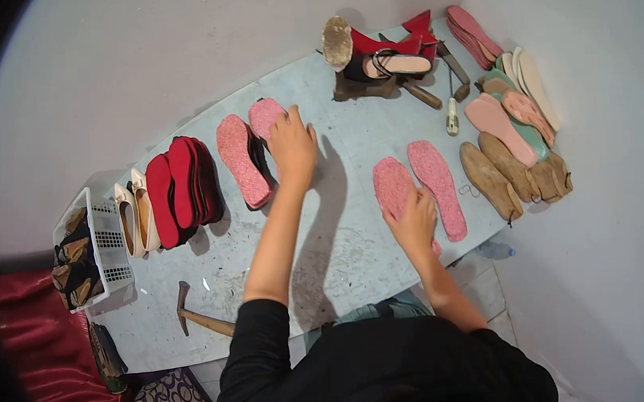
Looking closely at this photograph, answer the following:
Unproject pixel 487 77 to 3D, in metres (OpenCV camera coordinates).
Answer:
(0.435, -0.341, 0.481)

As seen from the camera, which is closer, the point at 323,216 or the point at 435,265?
the point at 435,265

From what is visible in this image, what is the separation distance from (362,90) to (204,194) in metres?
0.453

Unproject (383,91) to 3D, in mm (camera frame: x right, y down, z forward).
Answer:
(152, -279, 560)

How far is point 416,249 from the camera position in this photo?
0.396 meters

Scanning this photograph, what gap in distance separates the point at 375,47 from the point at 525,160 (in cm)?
50.3

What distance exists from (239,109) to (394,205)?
0.503 metres

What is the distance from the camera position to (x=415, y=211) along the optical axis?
0.417 metres

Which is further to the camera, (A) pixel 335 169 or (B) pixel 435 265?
(A) pixel 335 169

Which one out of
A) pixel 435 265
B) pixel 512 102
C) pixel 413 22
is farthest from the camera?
pixel 413 22

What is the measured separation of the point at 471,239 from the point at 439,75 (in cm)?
46.5

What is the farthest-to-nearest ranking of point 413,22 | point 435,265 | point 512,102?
point 413,22, point 512,102, point 435,265

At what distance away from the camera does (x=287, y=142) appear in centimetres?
37.6

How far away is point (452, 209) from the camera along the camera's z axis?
511mm

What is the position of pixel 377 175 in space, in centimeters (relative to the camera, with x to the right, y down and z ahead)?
(12.3, -5.8, 52.9)

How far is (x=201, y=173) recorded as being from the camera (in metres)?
0.528

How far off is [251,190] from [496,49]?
0.807 meters

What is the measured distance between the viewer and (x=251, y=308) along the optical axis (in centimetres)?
32.1

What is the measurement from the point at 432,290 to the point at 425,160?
30.5cm

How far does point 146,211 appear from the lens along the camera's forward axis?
606 mm

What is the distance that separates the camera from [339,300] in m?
0.540

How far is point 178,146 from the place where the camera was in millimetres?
521

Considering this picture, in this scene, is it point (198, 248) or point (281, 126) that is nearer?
point (281, 126)
